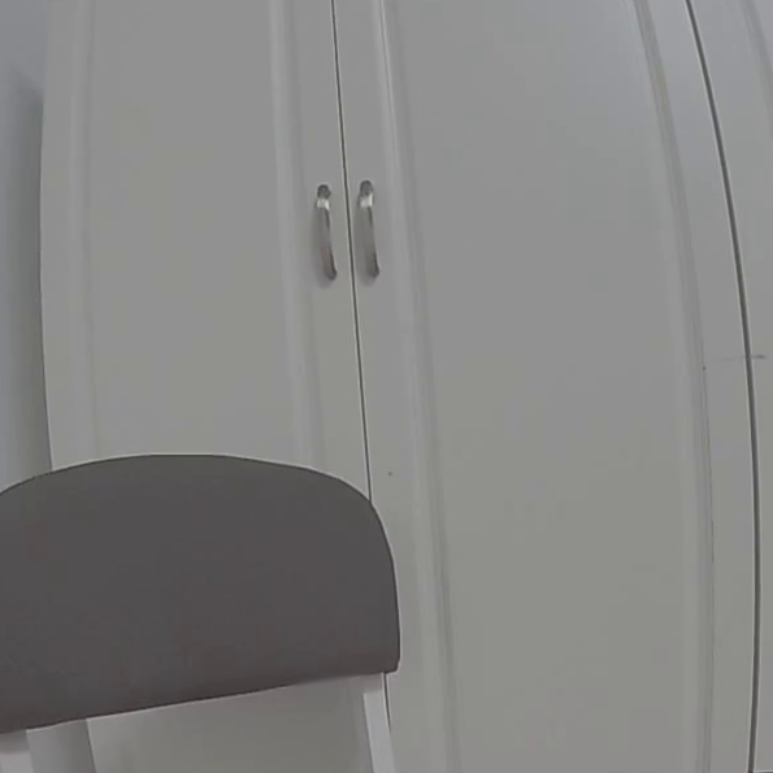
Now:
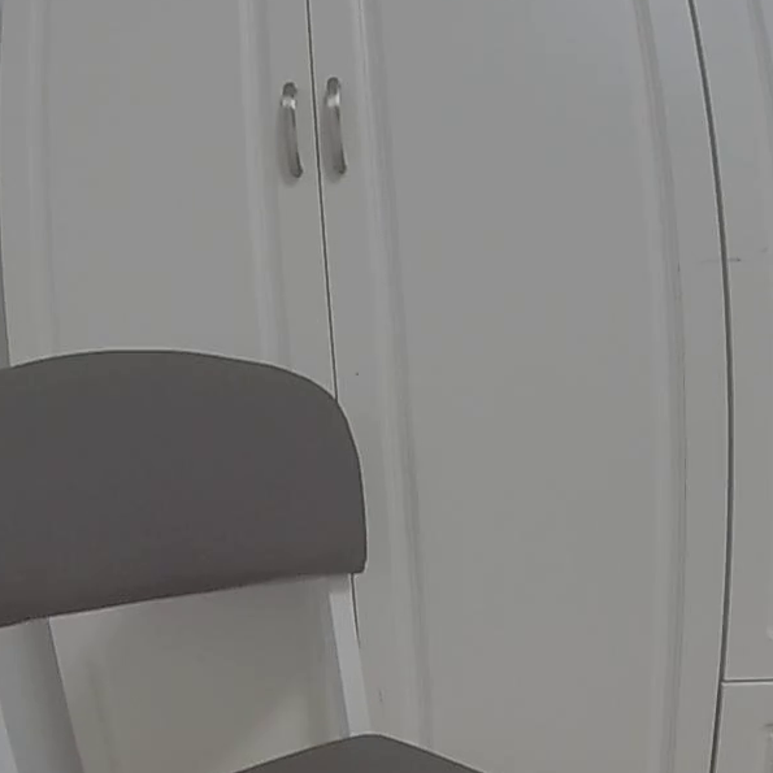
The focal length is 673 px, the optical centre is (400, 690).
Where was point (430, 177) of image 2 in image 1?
[460, 280]
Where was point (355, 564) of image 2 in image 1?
[388, 664]
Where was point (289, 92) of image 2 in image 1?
[322, 194]
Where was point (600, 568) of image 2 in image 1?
[630, 665]
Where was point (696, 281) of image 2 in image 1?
[721, 379]
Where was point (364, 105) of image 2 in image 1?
[396, 208]
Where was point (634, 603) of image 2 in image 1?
[663, 699]
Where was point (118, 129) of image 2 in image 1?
[157, 228]
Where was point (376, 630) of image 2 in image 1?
[408, 726]
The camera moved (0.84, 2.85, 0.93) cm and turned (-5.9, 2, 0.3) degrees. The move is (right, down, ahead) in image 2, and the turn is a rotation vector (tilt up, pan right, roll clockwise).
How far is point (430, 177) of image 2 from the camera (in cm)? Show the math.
Match in image 1: (460, 280)
Lens distortion: too large to triangulate
Depth ≈ 57.2 cm
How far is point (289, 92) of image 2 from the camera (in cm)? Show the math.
Match in image 1: (322, 194)
Lens distortion: too large to triangulate
Depth ≈ 54.8 cm
